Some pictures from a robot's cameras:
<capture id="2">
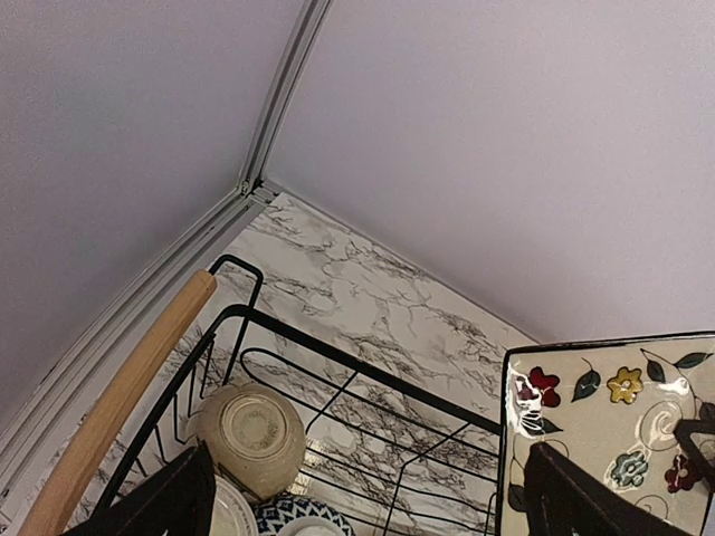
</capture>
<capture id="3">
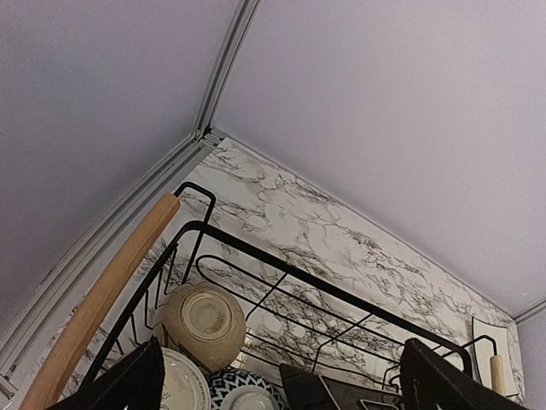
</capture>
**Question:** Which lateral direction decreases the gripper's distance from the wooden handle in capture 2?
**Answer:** left

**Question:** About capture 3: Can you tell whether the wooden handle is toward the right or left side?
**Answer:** left

